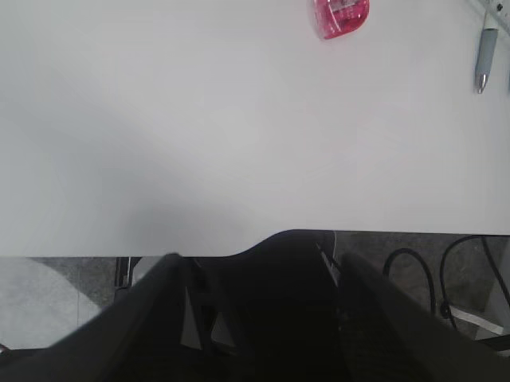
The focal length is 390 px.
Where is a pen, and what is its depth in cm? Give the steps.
Pixel: (489, 33)
Opposite edges: (478, 92), (492, 17)
Span in the image = √((492 − 478)² + (92 − 17)²) = 76 px
Real span ≈ 6.6 cm
Depth = focal length × real span ÷ span in the image = 390 × 6.6 ÷ 76 = 33.9 cm
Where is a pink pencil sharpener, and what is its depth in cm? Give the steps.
Pixel: (339, 17)
Opposite edges: (316, 19), (365, 19)
Span in the image = 365 − 316 = 49 px
Real span ≈ 3.6 cm
Depth = focal length × real span ÷ span in the image = 390 × 3.6 ÷ 49 = 28.7 cm
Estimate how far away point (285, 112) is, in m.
0.31
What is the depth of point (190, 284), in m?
0.71
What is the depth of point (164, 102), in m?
0.28
